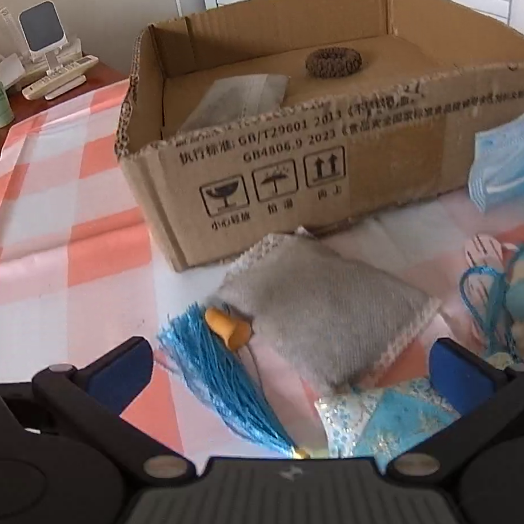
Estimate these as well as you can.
(1) Suppose the camera faces due south. Is the grey pouch located at column 335, row 316 on the east or west side of the blue face mask located at column 519, row 159?
Solution: East.
(2) Reading the image line by line, starting at the top like a page of text, which of the blue face mask located at column 519, row 159 or the grey pouch located at column 335, row 316 comes later?
Solution: The grey pouch.
(3) Exchanging the blue face mask located at column 519, row 159 with the grey pouch located at column 335, row 316, does the grey pouch located at column 335, row 316 travel toward the image's left or right side?
Solution: Right.
(4) With y measured downward from the top of the image, whose center has the higher y number, the blue face mask located at column 519, row 159 or the grey pouch located at column 335, row 316?
Solution: The grey pouch.
